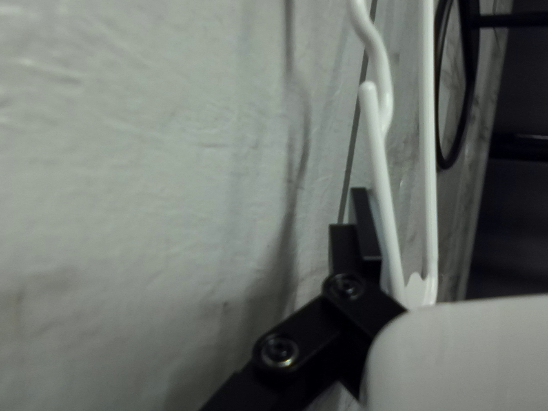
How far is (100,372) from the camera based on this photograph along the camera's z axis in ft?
0.290

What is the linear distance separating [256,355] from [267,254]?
0.049 metres

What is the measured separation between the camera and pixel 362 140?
0.666ft

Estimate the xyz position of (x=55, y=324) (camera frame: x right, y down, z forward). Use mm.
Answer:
(-38, 21, 79)

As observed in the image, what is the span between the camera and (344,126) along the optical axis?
0.595 feet

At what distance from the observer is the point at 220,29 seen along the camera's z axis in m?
0.106

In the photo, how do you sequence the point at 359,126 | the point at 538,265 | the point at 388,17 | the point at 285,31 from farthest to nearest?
1. the point at 538,265
2. the point at 388,17
3. the point at 359,126
4. the point at 285,31

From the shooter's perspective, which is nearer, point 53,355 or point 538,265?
point 53,355

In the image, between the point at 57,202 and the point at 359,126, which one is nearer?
the point at 57,202

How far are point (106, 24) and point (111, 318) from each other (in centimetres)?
5.6

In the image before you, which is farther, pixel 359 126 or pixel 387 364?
pixel 359 126

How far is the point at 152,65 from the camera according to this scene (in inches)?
3.55

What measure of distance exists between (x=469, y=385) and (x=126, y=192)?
70mm

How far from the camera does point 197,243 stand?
0.108 m

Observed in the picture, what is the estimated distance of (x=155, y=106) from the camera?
92mm

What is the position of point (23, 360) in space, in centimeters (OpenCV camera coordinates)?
(-4.1, 2.5, 7.4)

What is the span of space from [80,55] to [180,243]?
1.75 inches

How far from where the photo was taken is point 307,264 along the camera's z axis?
167mm

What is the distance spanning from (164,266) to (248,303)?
1.64 inches

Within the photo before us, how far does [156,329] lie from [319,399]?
0.130m

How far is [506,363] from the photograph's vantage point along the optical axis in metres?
0.063

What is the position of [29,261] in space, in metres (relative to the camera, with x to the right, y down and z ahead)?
(-0.039, 0.009, 0.073)

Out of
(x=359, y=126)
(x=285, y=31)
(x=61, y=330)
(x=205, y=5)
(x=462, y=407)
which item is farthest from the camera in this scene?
(x=359, y=126)
